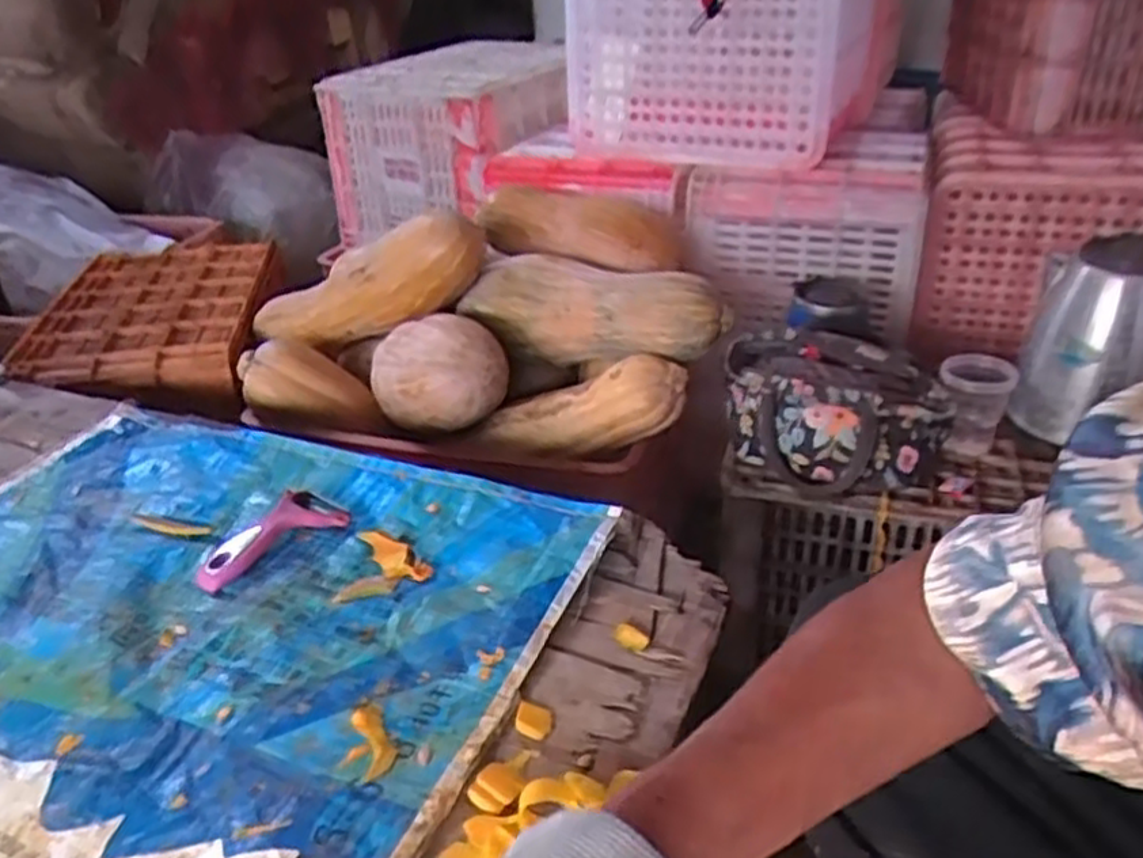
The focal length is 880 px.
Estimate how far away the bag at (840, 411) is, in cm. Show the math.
Endpoints: (726, 411), (954, 411)
True size ≈ 23.6 cm
Size in pixels = 954 − 726 = 228 px
Depth = focal length × true size / size in pixels = 880 × 23.6 / 228 = 91.1 cm
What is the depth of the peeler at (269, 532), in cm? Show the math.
Endpoints: (195, 582), (343, 508)
True size ≈ 13.4 cm
Size in pixels = √((343 − 195)² + (582 − 508)²) = 165 px
Depth = focal length × true size / size in pixels = 880 × 13.4 / 165 = 71.5 cm
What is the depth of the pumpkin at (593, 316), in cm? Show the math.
Endpoints: (460, 299), (725, 332)
True size ≈ 30.7 cm
Size in pixels = √((725 − 460)² + (332 − 299)²) = 267 px
Depth = focal length × true size / size in pixels = 880 × 30.7 / 267 = 101.2 cm
